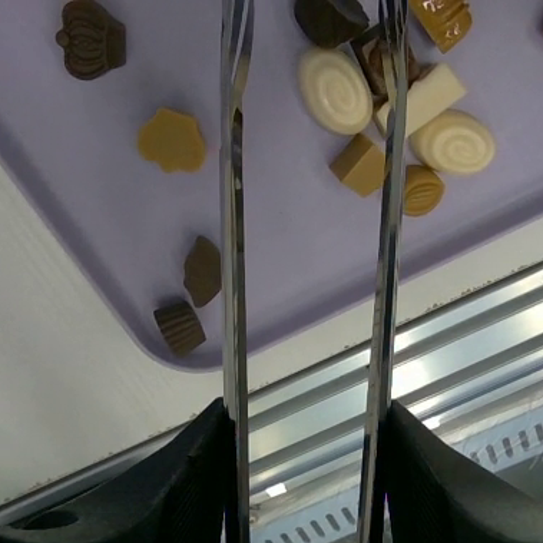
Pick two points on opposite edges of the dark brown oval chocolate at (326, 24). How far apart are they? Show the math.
Real size ~ 2.7 cm
Edges: (298, 24), (367, 24)
Size in the image = 367 - 298 = 69 px
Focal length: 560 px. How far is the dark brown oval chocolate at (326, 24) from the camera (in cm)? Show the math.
Depth = focal length * real size / size in the image = 560 * 2.7 / 69 = 21.9 cm
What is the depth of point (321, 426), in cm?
32.8
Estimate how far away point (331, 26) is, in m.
0.213
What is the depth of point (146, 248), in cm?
25.8
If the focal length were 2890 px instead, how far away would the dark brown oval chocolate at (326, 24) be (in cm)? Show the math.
Depth = focal length * real size / size in the image = 2890 * 2.7 / 69 = 113.1 cm
